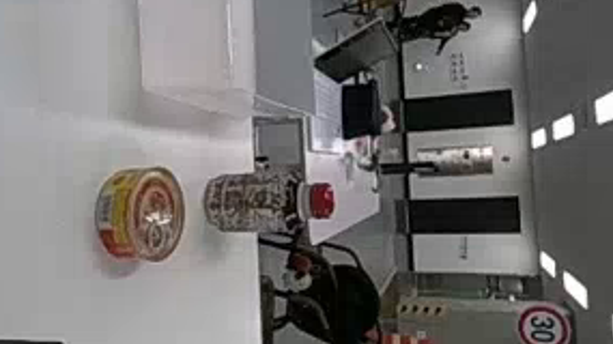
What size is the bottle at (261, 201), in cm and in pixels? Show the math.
Physical size ≈ 14.0 cm
Edges: (205, 201), (334, 201)
Size in the image = 334 - 205 = 129 px
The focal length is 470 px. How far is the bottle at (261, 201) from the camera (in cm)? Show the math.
Depth = focal length · physical size / size in the image = 470 · 14.0 / 129 = 51.0 cm
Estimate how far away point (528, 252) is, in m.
7.234
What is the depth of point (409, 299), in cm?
763.6
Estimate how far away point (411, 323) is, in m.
7.412
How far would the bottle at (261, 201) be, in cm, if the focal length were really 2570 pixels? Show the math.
Depth = focal length · physical size / size in the image = 2570 · 14.0 / 129 = 278.9 cm
